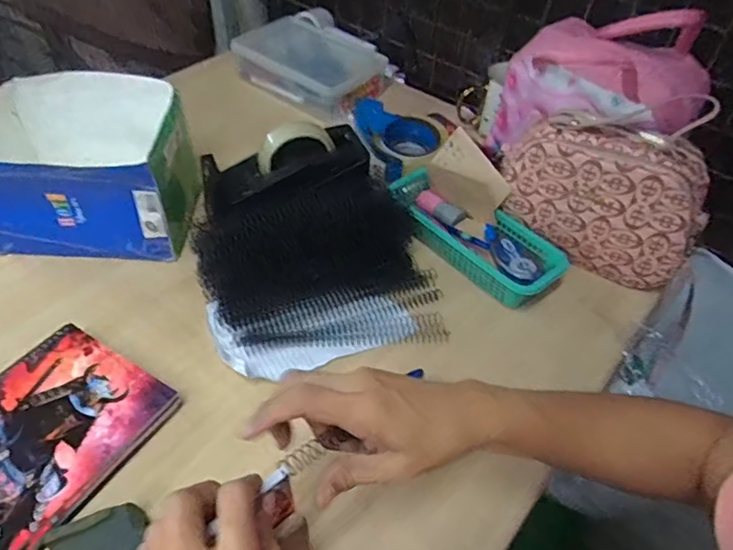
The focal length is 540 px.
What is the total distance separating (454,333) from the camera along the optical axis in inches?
23.37

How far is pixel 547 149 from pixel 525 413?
1.147 ft

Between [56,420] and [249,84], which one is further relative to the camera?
[249,84]

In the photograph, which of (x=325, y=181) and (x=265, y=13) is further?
(x=265, y=13)

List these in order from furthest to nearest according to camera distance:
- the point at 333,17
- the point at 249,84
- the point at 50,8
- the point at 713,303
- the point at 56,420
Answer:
the point at 50,8
the point at 333,17
the point at 249,84
the point at 713,303
the point at 56,420

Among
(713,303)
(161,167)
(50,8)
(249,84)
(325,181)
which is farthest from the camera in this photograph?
(50,8)

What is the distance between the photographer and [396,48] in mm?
1006

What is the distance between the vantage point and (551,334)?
0.619 metres

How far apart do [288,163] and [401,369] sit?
0.291 meters

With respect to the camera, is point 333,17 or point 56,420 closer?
point 56,420

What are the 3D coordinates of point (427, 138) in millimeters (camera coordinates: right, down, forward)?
(86, -197, 781)

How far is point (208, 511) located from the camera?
26.7 cm

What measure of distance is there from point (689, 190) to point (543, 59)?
0.206 m

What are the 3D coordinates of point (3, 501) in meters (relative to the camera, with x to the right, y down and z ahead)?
(-0.291, 0.181, 0.411)

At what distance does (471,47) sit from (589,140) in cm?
40.4

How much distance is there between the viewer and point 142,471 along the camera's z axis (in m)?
0.462

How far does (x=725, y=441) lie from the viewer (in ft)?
1.275

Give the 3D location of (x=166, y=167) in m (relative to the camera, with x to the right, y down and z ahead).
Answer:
(-0.225, -0.121, 0.596)

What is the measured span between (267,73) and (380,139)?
0.291 meters

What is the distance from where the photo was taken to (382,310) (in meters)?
0.612

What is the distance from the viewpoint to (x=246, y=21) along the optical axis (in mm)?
1115

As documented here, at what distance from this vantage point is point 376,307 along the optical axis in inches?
24.31

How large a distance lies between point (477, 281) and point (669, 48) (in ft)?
1.206
